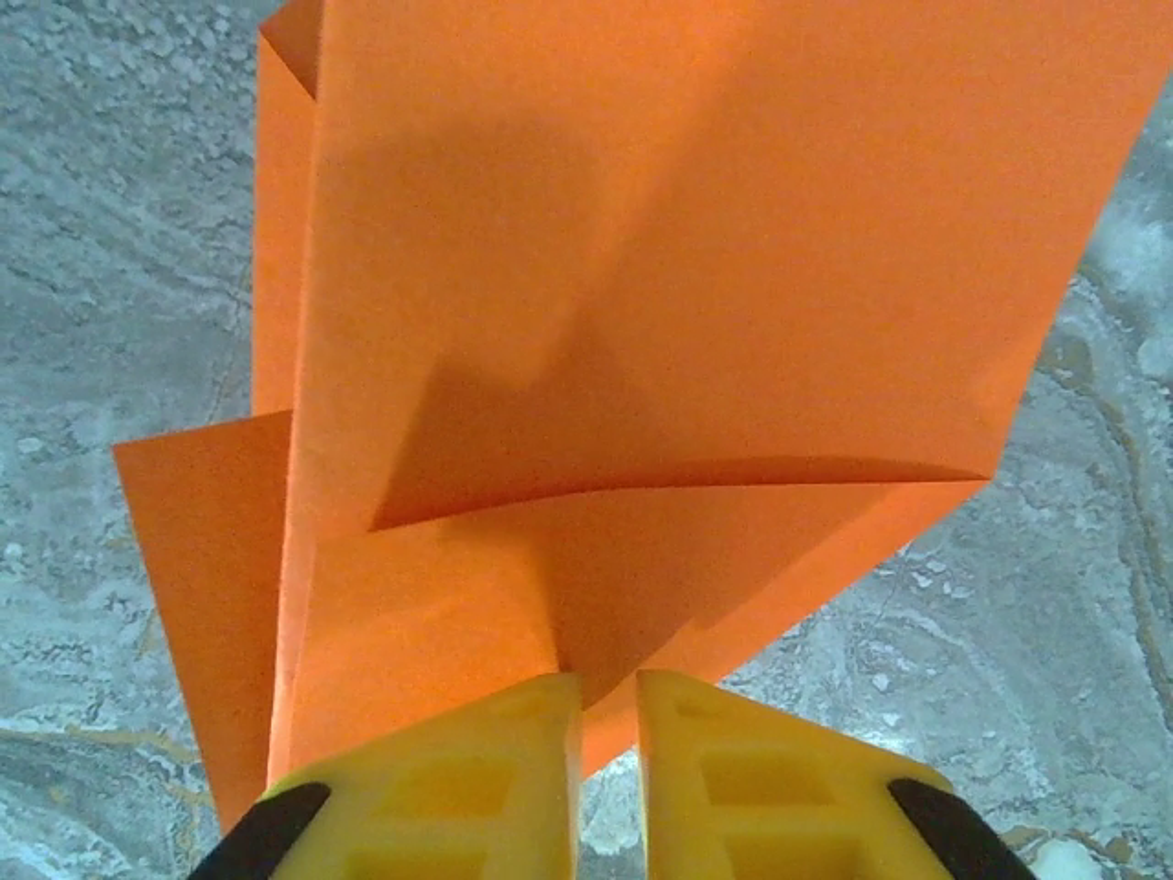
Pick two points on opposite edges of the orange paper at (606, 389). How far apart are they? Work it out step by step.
Real size ≈ 10.5 cm
Endpoints: (255, 389), (1019, 389)
Size in the image = 1019 − 255 = 764 px
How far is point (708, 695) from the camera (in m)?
0.081
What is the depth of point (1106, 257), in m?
0.102
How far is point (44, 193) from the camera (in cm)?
8.6
